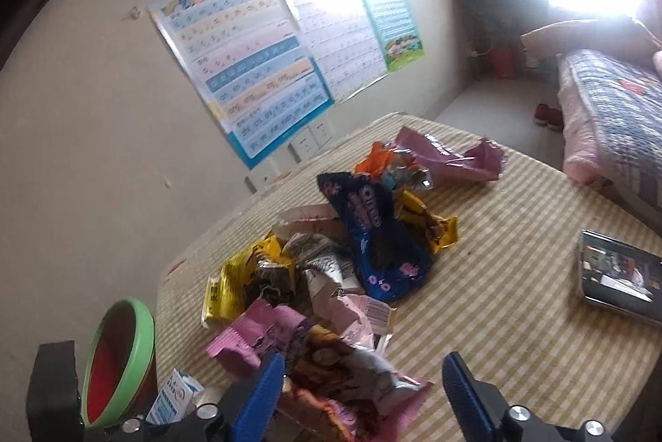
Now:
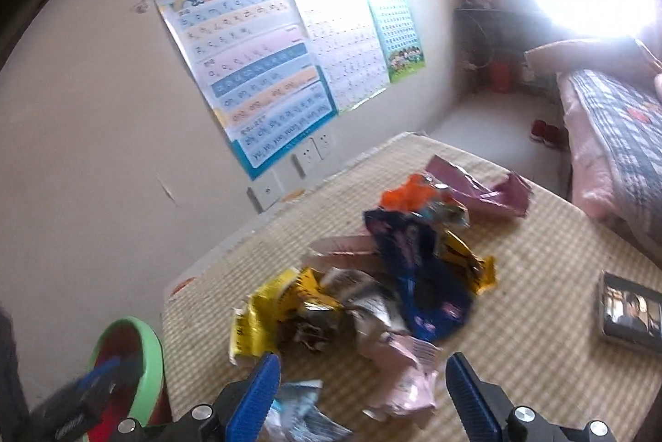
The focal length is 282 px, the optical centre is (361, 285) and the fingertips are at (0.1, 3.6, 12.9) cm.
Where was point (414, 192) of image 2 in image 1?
[374, 158]
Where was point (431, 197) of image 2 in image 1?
[390, 161]
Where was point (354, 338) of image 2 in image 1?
[309, 297]
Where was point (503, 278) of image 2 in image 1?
[469, 239]
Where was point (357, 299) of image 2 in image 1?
[312, 259]
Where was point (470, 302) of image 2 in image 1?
[431, 262]
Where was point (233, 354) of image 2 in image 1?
[204, 318]
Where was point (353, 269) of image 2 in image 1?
[314, 234]
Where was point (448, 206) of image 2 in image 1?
[410, 170]
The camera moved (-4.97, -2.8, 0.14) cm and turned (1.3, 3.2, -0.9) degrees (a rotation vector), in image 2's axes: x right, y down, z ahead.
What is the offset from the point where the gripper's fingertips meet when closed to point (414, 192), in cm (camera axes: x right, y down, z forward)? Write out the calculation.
In image 1: (374, 158)
Lens distortion: small
Corrected for the turn = (374, 158) rotated by (-1.3, -3.2, 0.9) degrees = (360, 166)
Shift in x = 360 - 414 = -54 px
Pixels from centre = 360 - 361 = -1 px
Depth = (focal length * move right - pixels from centre * move ahead) / shift = (282 * (-4.97) - (-1) * 0.14) / (-54) = (-1401.54 - (-0.14)) / (-54) = -1401.4 / (-54) = 26.0 cm
Right of the camera ≈ 5.1 cm
Down from the camera ≈ -9.0 cm
Offset = (right, down, depth) - fingertips = (5.1, -9.0, 26.0) - (0.1, 3.6, 12.9) = (5.0, -12.6, 13.1) cm
Between the fingers? no
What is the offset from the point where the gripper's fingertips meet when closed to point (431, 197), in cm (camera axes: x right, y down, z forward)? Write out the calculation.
In image 1: (390, 161)
Lens distortion: small
Corrected for the turn = (390, 161) rotated by (-1.3, -3.2, 0.9) degrees = (376, 169)
Shift in x = 376 - 431 = -55 px
Pixels from centre = 376 - 361 = 15 px
Depth = (focal length * move right - pixels from centre * move ahead) / shift = (282 * (-4.97) - 15 * 0.14) / (-55) = (-1401.54 - 2.1) / (-55) = -1403.64 / (-55) = 25.5 cm
Right of the camera ≈ 6.7 cm
Down from the camera ≈ -8.4 cm
Offset = (right, down, depth) - fingertips = (6.7, -8.4, 25.5) - (0.1, 3.6, 12.9) = (6.6, -12.0, 12.6) cm
Between the fingers? no
